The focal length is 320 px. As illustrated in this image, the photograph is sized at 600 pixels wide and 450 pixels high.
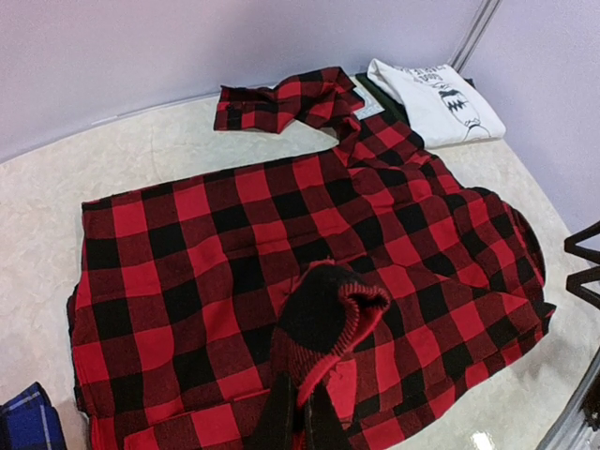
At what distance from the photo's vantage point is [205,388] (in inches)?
10.50

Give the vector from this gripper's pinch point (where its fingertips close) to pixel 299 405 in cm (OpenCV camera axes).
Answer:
(0.0, -0.4, -1.8)

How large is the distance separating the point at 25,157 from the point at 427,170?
626mm

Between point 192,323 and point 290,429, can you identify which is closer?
point 290,429

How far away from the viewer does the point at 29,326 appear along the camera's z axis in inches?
10.07

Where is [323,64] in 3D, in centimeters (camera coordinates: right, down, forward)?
(4.8, -28.8, 54.2)

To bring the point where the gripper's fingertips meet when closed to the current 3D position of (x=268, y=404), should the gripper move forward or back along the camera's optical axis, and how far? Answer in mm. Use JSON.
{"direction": "back", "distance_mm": 21}

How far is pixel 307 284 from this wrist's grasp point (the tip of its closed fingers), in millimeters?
35

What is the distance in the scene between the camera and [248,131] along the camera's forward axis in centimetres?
45.2

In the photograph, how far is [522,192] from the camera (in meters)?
0.518

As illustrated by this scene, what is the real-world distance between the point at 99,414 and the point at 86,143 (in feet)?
1.185

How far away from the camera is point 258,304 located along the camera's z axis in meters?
0.325

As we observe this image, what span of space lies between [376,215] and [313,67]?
31.7 cm

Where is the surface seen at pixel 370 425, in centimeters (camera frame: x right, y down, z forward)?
(7.4, 20.8, 27.3)

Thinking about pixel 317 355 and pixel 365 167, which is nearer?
pixel 317 355

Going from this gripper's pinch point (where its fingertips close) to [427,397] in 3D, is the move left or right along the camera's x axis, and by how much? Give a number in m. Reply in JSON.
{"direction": "right", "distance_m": 0.136}

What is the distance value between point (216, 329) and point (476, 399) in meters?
0.322

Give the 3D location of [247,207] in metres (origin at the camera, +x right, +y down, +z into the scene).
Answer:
(-0.062, -0.015, 0.383)

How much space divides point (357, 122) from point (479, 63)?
494mm

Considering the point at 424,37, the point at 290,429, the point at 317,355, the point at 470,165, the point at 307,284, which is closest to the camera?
the point at 290,429

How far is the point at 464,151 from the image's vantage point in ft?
1.753

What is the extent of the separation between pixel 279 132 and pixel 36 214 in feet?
1.200

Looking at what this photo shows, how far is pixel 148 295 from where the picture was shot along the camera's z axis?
0.303 m

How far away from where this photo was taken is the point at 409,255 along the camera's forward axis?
390 millimetres

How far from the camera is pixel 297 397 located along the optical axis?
0.076 m

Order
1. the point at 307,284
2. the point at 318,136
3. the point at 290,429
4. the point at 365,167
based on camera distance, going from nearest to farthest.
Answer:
1. the point at 290,429
2. the point at 307,284
3. the point at 365,167
4. the point at 318,136
